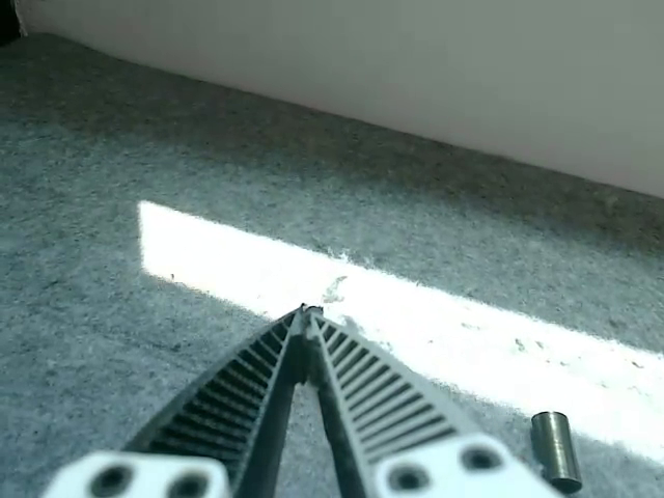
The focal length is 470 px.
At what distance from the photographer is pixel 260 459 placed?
0.085 m

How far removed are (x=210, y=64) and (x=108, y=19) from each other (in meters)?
0.113

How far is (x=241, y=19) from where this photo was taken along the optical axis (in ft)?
1.423

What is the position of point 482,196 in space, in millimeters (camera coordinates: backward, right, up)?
(-394, 127, 44)

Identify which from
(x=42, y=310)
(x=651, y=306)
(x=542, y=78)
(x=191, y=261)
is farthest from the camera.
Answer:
(x=542, y=78)

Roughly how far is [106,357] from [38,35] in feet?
1.419

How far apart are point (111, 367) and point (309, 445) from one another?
0.360 feet

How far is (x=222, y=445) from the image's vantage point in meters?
0.082

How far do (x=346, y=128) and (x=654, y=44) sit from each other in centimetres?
25.3

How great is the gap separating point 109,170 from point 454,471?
0.356 meters

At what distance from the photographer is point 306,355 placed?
0.124 m

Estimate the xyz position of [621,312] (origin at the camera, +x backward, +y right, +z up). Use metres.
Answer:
(-0.316, 0.195, -0.043)

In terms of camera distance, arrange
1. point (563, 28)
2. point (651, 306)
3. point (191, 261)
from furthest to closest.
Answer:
point (563, 28) → point (651, 306) → point (191, 261)

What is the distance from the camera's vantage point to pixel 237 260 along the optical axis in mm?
307

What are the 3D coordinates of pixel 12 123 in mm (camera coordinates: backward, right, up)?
(-386, -263, 103)

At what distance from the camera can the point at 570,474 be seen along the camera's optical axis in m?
0.217

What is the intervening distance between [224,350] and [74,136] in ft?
0.806

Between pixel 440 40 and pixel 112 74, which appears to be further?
pixel 112 74

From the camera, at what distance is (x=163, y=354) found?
252mm

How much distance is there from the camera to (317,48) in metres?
0.430

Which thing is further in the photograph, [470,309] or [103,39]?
[103,39]

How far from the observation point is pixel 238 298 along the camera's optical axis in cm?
28.5

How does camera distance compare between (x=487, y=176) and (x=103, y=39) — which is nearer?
(x=487, y=176)
